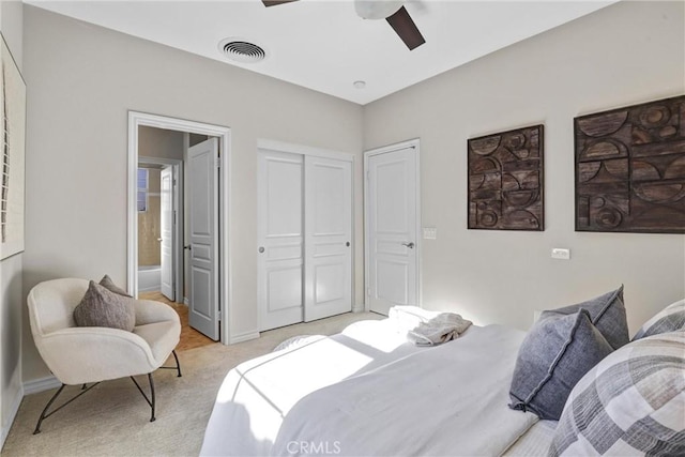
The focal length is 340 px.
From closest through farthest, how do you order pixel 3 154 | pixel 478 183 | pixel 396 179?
pixel 3 154
pixel 478 183
pixel 396 179

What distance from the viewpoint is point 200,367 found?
9.26 feet

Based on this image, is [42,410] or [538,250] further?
[538,250]

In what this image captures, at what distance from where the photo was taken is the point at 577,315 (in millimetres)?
1120

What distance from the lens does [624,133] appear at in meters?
2.38

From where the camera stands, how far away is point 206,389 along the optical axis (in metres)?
2.47

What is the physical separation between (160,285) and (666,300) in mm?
6341

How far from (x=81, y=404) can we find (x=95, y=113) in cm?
211

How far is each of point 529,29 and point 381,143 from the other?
1.91 m

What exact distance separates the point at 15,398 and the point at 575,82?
14.8ft

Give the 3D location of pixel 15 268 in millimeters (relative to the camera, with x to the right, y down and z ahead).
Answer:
(-2125, 257, 2209)

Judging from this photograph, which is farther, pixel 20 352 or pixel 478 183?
pixel 478 183

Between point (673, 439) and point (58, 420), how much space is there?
2.85 m

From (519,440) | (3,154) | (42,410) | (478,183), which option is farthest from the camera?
(478,183)

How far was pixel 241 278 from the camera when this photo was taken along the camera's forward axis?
3463mm

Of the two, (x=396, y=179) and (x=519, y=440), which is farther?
(x=396, y=179)

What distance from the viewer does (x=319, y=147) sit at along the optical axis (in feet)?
13.4

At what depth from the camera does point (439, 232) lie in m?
3.63

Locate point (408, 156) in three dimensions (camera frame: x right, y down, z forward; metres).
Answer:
(0.76, -0.83, 3.94)

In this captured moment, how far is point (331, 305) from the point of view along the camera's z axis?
4277 mm

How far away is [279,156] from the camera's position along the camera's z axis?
151 inches

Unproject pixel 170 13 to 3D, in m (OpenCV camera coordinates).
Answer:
(-1.27, -1.59, 2.52)

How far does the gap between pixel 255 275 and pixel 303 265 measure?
2.15 feet
